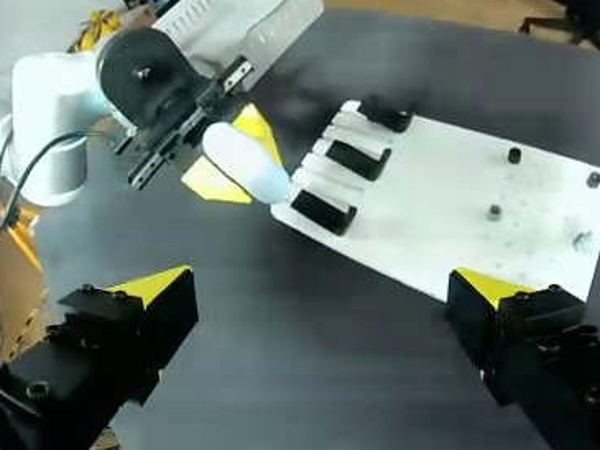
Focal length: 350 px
Do you think pixel [339, 45] or pixel [171, 422] is closer to the camera?
Pixel [171, 422]
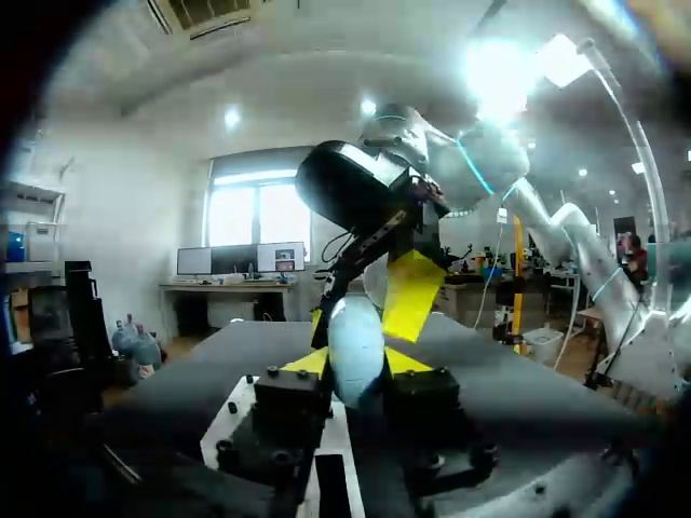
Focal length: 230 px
Do you think pixel [219, 412] or pixel [287, 207] is closer to the camera?
Pixel [219, 412]
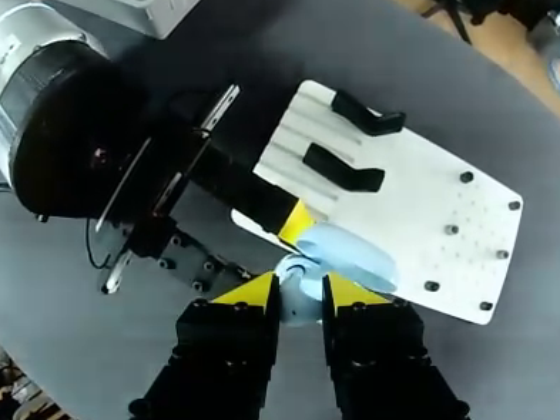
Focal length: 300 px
Do you think pixel [104, 366] or pixel [59, 96] is closer to the camera?
Pixel [59, 96]
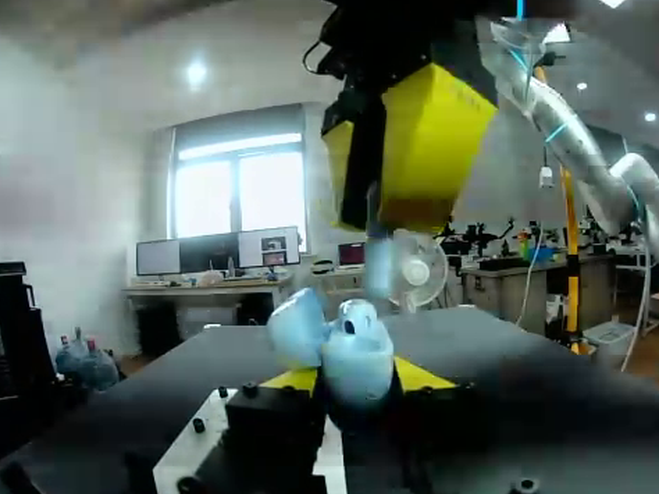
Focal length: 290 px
Do you think pixel [470, 227] or pixel [307, 387] is closer to the camera?
Pixel [307, 387]
